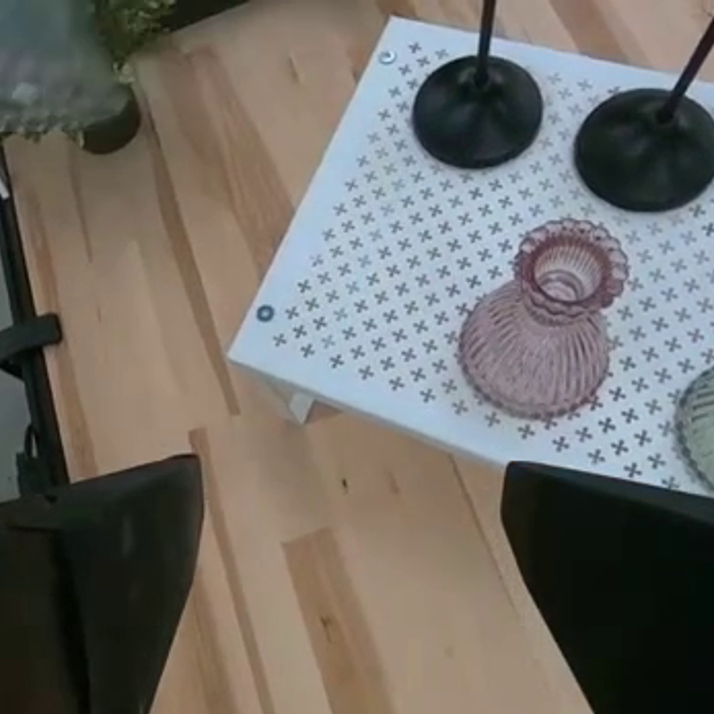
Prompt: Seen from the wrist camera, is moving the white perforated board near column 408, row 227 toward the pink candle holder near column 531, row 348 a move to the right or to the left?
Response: right

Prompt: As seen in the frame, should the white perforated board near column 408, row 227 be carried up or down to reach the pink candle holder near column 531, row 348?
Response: down

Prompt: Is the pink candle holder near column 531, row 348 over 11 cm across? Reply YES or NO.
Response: NO

